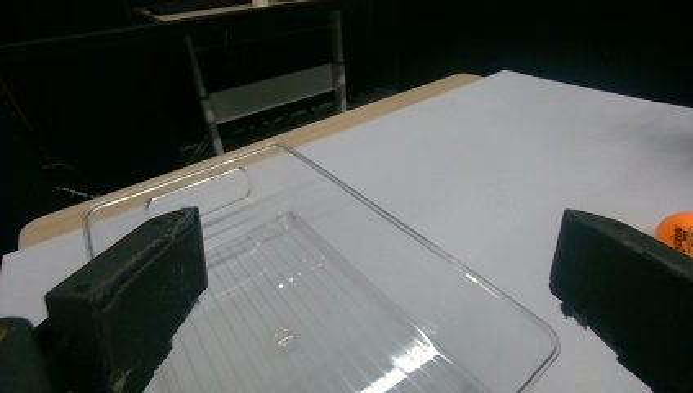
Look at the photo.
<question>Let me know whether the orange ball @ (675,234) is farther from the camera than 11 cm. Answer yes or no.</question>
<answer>yes</answer>
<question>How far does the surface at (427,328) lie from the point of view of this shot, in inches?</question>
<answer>Close to 9.7 in.</answer>
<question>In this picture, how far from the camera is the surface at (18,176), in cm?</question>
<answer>Depth: 101.7 cm.</answer>
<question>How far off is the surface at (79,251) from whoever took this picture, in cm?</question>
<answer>Roughly 34.7 cm.</answer>
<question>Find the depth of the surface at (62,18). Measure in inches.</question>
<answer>About 48.1 in.</answer>
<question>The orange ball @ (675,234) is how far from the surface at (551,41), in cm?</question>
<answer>Just about 65.5 cm.</answer>
